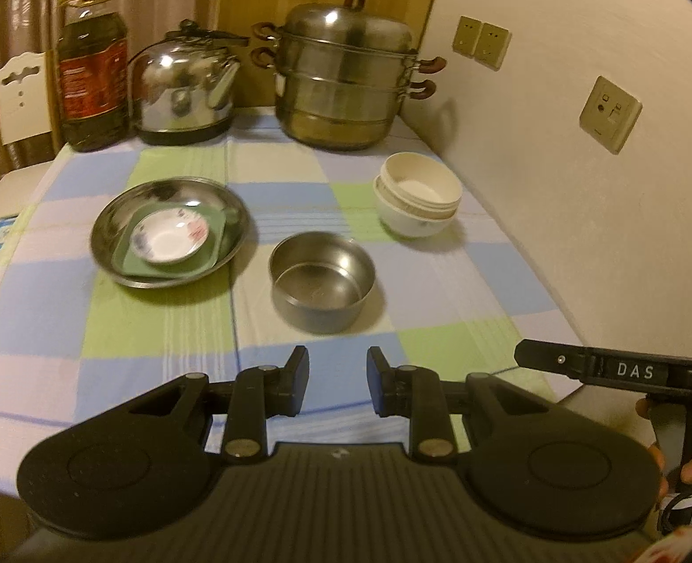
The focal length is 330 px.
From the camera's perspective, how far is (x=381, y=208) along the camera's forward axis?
17.31 inches

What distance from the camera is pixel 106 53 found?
1.227ft

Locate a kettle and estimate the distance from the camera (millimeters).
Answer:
[185, 90], 488 millimeters

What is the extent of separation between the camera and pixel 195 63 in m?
0.464

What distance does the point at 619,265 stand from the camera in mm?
348

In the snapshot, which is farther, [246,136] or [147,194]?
[246,136]

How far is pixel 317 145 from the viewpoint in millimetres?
613

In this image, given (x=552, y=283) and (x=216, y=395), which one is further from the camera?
(x=552, y=283)

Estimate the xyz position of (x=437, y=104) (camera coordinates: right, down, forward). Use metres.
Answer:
(0.223, -0.429, 0.701)

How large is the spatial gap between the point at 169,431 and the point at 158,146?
0.659 m

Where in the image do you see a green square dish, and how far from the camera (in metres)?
[218,234], 0.412 metres

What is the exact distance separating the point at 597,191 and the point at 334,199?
1.369 feet

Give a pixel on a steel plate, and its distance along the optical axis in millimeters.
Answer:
(109, 223), 355 millimeters

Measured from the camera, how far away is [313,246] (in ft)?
1.295

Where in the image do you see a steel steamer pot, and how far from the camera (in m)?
[344,77], 0.504 m

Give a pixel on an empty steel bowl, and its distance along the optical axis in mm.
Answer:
[322, 283], 395 mm

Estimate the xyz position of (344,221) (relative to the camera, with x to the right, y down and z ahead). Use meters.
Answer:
(-0.002, -0.089, 0.485)

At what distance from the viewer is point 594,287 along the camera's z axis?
395mm

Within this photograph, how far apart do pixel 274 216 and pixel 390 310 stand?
214mm

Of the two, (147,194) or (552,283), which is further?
(552,283)

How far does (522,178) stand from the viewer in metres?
0.509

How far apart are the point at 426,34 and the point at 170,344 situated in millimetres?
893

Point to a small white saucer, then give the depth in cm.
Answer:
(169, 239), 39.2 cm
